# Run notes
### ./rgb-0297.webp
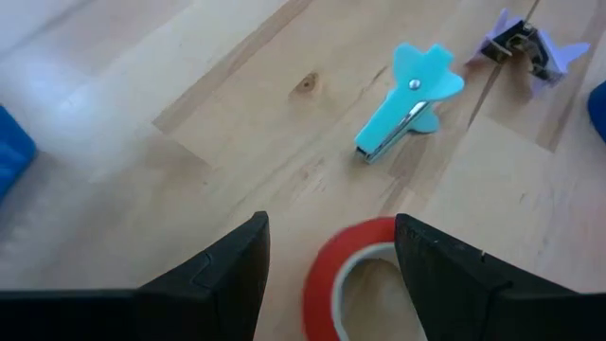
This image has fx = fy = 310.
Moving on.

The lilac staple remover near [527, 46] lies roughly 16.4 cm from the fingertips.
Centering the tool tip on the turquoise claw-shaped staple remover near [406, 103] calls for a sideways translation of 3.4 cm right.
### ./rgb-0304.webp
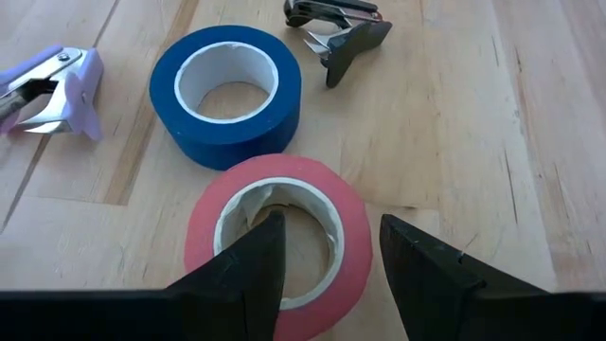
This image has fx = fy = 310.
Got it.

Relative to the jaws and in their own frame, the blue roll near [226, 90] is 5.6 cm left, 4.0 cm up and 8.5 cm forward.
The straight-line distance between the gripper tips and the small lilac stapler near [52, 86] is 15.3 cm.
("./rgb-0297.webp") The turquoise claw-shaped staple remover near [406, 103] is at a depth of 13.6 cm.
